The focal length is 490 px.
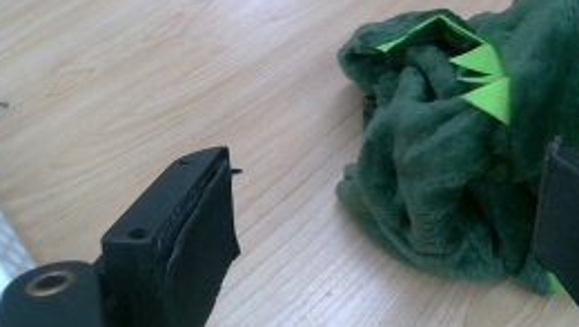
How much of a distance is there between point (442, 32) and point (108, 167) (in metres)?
0.202

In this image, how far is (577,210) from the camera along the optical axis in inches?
3.26

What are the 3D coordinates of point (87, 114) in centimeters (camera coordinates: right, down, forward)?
(-12.5, -3.1, 31.5)

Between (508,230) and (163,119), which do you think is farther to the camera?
(163,119)

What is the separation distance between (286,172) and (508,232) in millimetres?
125

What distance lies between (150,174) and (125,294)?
0.224 m

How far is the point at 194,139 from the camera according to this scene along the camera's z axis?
0.978 feet

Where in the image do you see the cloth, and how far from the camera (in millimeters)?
(466, 141), 185 millimeters

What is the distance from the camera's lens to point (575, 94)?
17.1 centimetres

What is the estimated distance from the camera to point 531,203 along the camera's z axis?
21.4 centimetres

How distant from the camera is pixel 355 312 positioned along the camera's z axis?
238 millimetres

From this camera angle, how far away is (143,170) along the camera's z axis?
0.955ft

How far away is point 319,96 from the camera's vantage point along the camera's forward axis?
306 millimetres

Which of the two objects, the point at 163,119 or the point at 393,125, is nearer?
the point at 393,125

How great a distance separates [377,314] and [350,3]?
0.219m

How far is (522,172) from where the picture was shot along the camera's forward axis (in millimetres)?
191

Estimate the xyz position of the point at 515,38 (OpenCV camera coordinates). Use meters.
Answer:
(0.091, -0.050, 0.185)

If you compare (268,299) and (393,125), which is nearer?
(393,125)
